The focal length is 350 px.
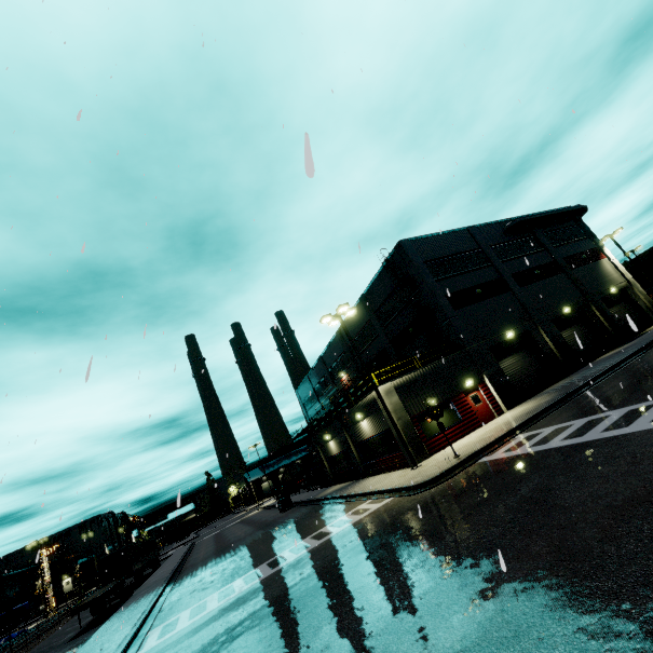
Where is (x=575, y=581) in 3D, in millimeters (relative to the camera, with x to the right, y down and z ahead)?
(3370, 3445, 4608)

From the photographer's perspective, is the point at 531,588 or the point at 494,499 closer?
the point at 531,588

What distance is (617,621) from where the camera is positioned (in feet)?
12.1

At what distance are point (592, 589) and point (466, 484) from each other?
797 centimetres

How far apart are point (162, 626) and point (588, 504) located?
606 inches

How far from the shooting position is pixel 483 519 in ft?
26.8

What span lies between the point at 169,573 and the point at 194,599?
15321 millimetres

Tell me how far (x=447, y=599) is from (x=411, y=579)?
1.50m

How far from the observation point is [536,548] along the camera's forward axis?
5.83 m

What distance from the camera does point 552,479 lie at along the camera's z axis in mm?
8482

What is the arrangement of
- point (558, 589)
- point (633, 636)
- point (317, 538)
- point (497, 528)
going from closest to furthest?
1. point (633, 636)
2. point (558, 589)
3. point (497, 528)
4. point (317, 538)

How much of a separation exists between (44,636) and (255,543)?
21.0 metres

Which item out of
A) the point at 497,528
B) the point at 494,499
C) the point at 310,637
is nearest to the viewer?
the point at 310,637

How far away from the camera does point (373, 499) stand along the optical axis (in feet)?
57.0

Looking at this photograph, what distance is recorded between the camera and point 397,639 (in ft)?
17.3

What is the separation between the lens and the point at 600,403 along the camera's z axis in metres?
13.8

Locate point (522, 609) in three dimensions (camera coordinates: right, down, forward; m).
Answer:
(2.64, 3.80, 4.58)

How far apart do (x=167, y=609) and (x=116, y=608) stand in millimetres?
16743

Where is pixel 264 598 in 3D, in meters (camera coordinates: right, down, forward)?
(-1.84, 8.24, 10.43)

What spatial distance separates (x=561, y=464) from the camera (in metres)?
9.18

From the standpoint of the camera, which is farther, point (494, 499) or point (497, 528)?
point (494, 499)

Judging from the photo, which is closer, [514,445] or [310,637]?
[310,637]

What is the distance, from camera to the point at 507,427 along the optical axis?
55.6ft
